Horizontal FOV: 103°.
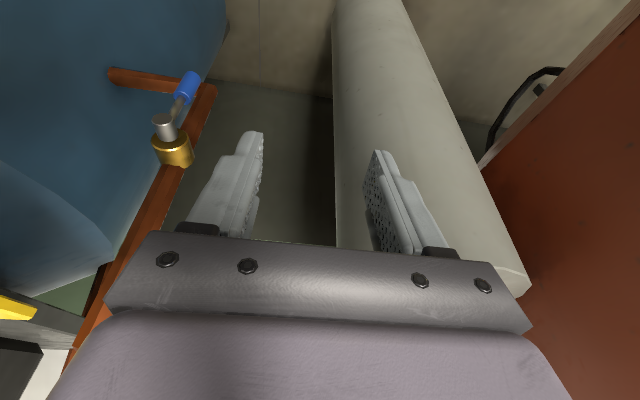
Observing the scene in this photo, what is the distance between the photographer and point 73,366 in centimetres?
4.1

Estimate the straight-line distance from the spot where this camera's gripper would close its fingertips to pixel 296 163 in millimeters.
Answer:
1004

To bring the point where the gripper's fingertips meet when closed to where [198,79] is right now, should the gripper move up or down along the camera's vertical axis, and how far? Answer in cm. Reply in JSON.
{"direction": "up", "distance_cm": 13.6}

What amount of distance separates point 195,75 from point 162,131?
0.107 metres

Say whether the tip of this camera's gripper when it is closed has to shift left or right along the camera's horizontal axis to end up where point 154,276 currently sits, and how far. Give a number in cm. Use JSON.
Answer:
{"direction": "left", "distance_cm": 3.3}

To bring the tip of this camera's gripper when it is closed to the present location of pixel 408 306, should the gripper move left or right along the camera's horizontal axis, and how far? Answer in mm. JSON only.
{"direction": "right", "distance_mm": 23}

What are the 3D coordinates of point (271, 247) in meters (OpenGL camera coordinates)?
(-0.012, -0.012, -0.066)

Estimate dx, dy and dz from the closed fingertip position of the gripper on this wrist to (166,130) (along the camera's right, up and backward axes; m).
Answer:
(-0.163, 0.052, -0.125)

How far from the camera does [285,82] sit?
139.9 centimetres

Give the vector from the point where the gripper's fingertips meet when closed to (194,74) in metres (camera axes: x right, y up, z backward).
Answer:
(-0.161, 0.141, -0.183)

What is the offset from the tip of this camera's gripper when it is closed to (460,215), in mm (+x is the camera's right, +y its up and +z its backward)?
(212, -45, -232)

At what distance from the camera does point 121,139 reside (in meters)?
0.404

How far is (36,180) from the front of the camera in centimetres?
28.7

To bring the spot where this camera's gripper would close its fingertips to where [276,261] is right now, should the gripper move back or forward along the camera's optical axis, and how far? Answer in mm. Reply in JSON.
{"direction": "back", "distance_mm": 89}

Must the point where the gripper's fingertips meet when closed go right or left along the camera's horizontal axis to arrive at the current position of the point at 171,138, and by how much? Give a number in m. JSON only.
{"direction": "left", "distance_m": 0.163}

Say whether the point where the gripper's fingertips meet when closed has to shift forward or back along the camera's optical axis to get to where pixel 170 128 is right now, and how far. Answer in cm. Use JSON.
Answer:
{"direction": "forward", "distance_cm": 12.7}

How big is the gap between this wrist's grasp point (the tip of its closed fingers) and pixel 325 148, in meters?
1.100

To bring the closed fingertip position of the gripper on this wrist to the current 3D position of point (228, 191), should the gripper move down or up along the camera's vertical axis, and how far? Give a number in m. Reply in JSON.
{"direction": "down", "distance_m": 0.019}
